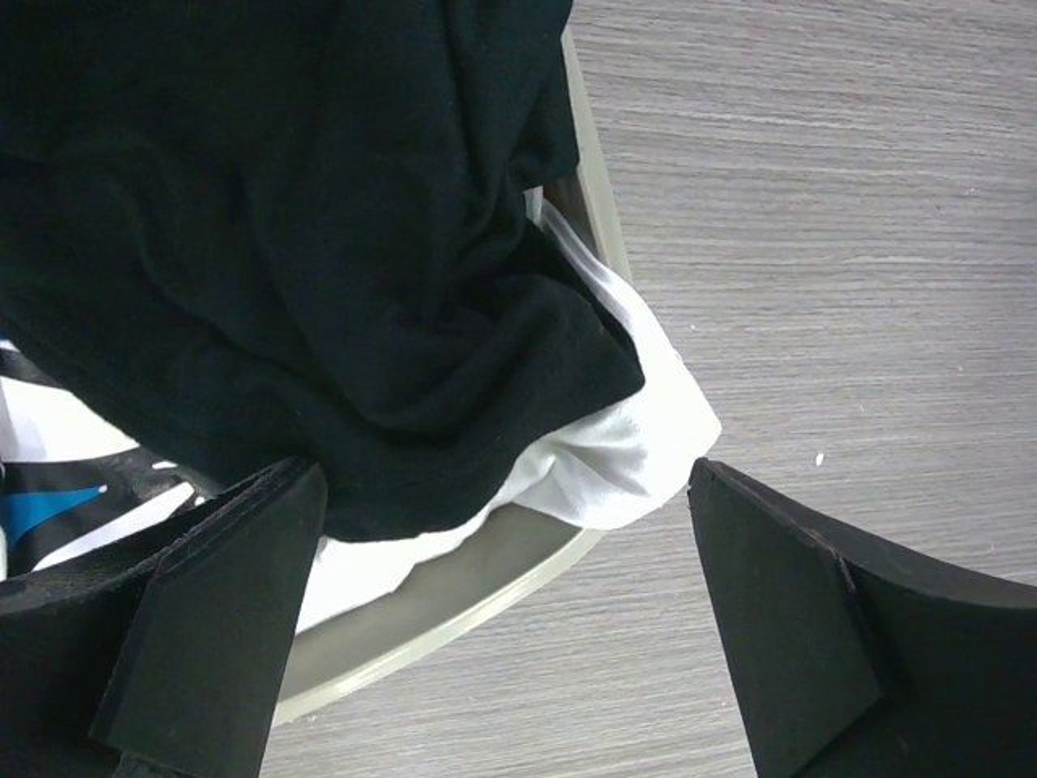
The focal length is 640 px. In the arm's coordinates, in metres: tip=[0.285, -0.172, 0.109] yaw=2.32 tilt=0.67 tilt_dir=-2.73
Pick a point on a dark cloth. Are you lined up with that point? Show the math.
Dark cloth: at (271, 252)
Going straight down, the gripper lands at: (505, 470)
Error right in the picture ≈ -0.049 m
Error up in the picture ≈ 0.050 m
Picture right, in the arm's axes = (cos(yaw), sin(yaw)) = (cos(2.32), sin(2.32)) = (-0.681, 0.732)
Picture up, in the arm's axes = (-sin(yaw), cos(yaw)) = (-0.732, -0.681)
Move = error right * picture right + error up * picture up = -0.049 * (-0.681, 0.732) + 0.050 * (-0.732, -0.681) = (-0.003, -0.070) m
Target = tip + move = (0.285, -0.172) + (-0.003, -0.070) = (0.282, -0.242) m
Length of the move = sqrt((-0.003)^2 + (-0.070)^2) = 0.070 m
Lined up (within 0.02 m)? 0.070 >= 0.02, so no
